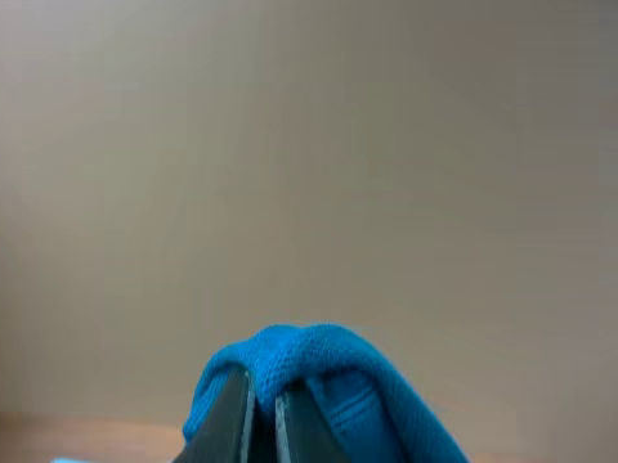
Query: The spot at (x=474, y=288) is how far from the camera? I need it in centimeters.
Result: 66.1 centimeters
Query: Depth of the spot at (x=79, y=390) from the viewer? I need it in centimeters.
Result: 71.9 centimeters
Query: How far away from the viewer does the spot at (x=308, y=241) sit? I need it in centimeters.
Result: 61.8 centimeters
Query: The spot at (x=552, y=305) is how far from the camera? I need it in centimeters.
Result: 67.8 centimeters
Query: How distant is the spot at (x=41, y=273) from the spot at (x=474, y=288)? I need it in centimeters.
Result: 67.5 centimeters
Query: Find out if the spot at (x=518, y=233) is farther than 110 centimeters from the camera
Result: no
